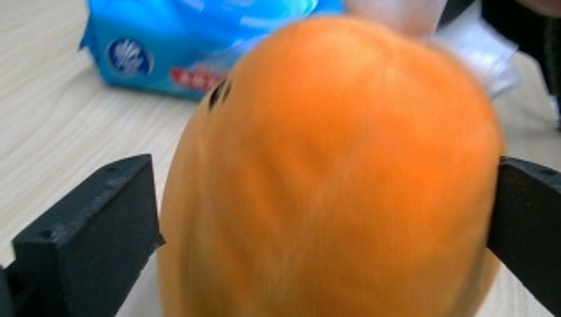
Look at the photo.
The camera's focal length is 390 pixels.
Operator: Estimate the camera's range to the toy located at x=328, y=192.
Robot: Measured from the camera, the toy located at x=328, y=192 is 8.8cm away.
Operator: So how much further back is the spot at x=89, y=170 than the spot at x=239, y=110, then?
Robot: Behind the spot at x=239, y=110, at a greater camera distance, sits the spot at x=89, y=170, by 14.9cm.
Operator: Please identify which of the spot at x=257, y=18 and the spot at x=452, y=172 is nearest the camera.
Robot: Measured from the camera, the closer of the spot at x=257, y=18 and the spot at x=452, y=172 is the spot at x=452, y=172.
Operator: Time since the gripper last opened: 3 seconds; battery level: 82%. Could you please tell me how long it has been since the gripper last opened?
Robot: It has been 3 seconds since the gripper last opened.
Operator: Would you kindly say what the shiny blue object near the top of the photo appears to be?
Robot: It appears to be a blue plastic packet with printing on it.
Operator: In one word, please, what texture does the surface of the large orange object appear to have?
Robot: Fuzzy
Operator: Find the depth of the spot at x=510, y=257.
Robot: The camera depth at the spot at x=510, y=257 is 8.8cm.
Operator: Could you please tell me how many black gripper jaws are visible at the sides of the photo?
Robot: Two jaws
